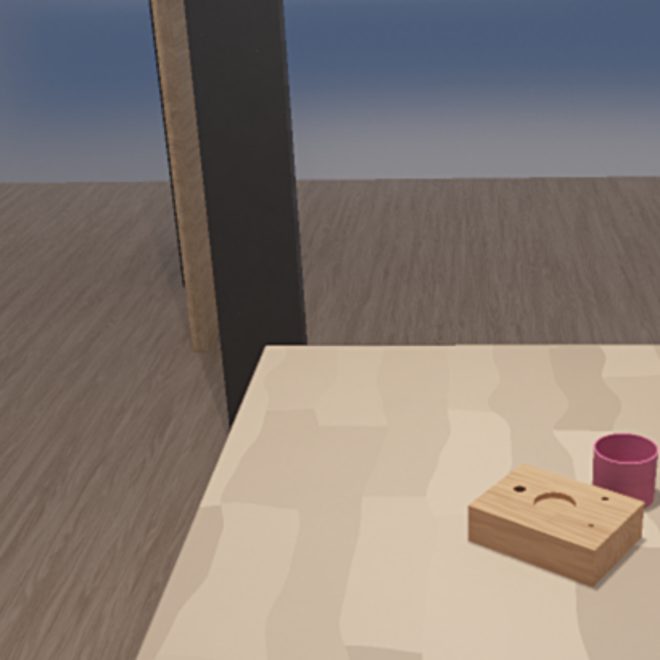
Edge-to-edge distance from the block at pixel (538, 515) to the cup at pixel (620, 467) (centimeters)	2.2 centimeters
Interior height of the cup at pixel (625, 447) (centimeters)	4.2 centimeters
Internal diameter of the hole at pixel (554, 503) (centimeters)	3.3 centimeters
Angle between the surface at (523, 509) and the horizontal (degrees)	1 deg
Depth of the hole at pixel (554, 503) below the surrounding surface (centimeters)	0.6 centimeters
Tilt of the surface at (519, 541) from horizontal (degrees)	90 deg
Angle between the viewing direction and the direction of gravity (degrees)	68 deg
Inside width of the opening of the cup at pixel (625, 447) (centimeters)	4.9 centimeters
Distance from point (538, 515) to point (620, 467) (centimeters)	8.9 centimeters
